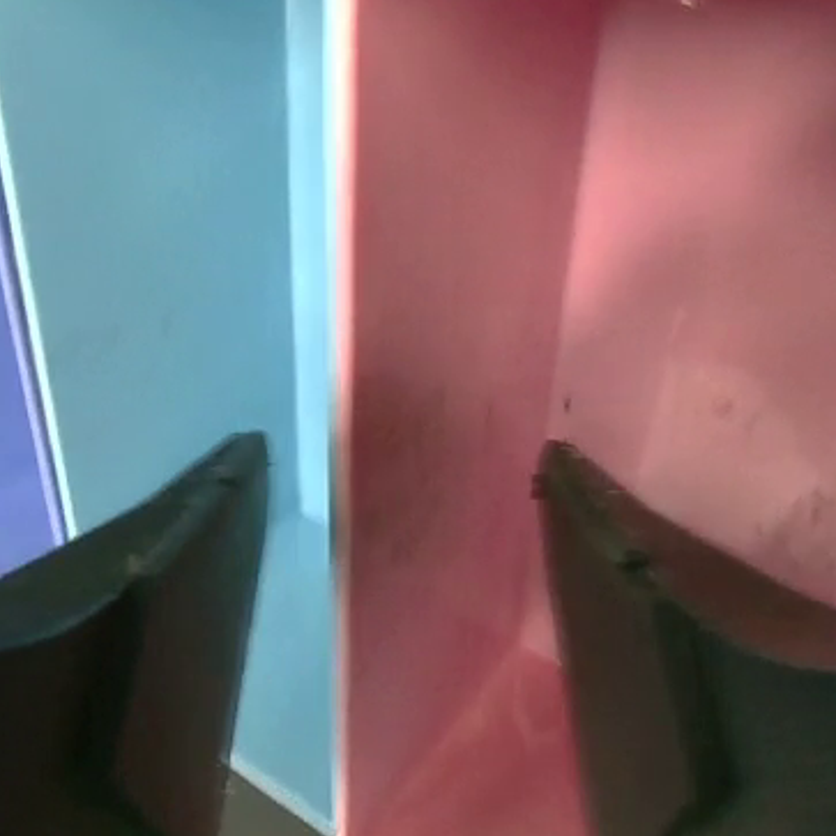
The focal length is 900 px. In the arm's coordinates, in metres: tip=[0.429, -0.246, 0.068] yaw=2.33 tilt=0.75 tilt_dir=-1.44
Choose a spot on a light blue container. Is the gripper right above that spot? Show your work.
Light blue container: pixel (171, 240)
Spot straight below the gripper: (539, 372)
Offset right in the picture ≈ -0.061 m
Offset up in the picture ≈ 0.026 m
Picture right, in the arm's axes = (cos(yaw), sin(yaw)) = (cos(2.33), sin(2.33)) = (-0.688, 0.725)
Picture up, in the arm's axes = (-sin(yaw), cos(yaw)) = (-0.725, -0.688)
Move = offset right × picture right + offset up × picture up = -0.061 × (-0.688, 0.725) + 0.026 × (-0.725, -0.688) = (0.023, -0.062) m
New position = tip + move = (0.429, -0.246) + (0.023, -0.062) = (0.452, -0.308) m
Length of the move = √(0.023² + (-0.062)²) = 0.066 m
Lined up (within 0.02 m)? 0.066 ≥ 0.02, so no
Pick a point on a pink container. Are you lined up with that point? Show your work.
Pink container: pixel (740, 199)
Spot straight below the gripper: (539, 372)
Offset right in the picture ≈ 0.032 m
Offset up in the picture ≈ 0.041 m
Picture right, in the arm's axes = (cos(yaw), sin(yaw)) = (cos(2.33), sin(2.33)) = (-0.688, 0.725)
Picture up, in the arm's axes = (-sin(yaw), cos(yaw)) = (-0.725, -0.688)
Move = offset right × picture right + offset up × picture up = 0.032 × (-0.688, 0.725) + 0.041 × (-0.725, -0.688) = (-0.052, -0.005) m
New position = tip + move = (0.429, -0.246) + (-0.052, -0.005) = (0.377, -0.251) m
Length of the move = √((-0.052)² + (-0.005)²) = 0.052 m
Lined up (within 0.02 m)? 0.052 ≥ 0.02, so no
